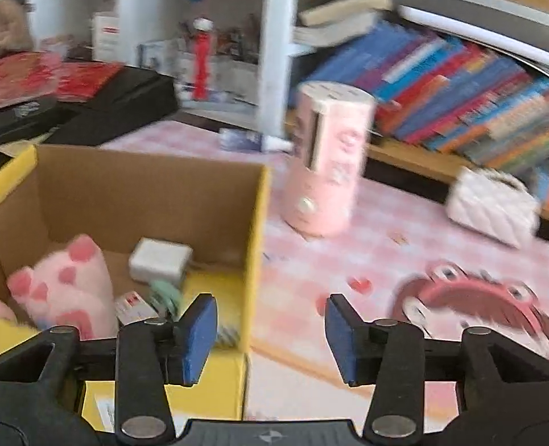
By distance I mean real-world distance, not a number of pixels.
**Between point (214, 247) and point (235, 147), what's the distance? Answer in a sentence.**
Taking depth into account, point (214, 247) and point (235, 147) are 283 mm apart.

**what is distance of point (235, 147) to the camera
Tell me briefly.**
Along the camera's viewing axis, point (235, 147) is 658 mm out.

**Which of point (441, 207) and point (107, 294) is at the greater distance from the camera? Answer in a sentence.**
Of point (441, 207) and point (107, 294), the one sitting further away is point (441, 207).

